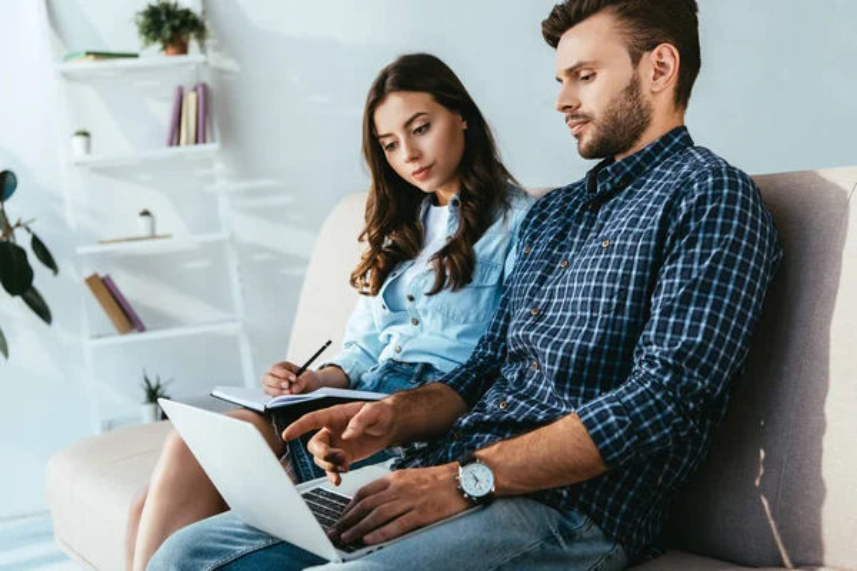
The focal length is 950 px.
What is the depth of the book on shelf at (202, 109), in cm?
321.1
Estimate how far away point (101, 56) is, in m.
3.09
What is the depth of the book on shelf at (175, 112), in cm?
322.7
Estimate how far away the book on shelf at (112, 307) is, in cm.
319.7
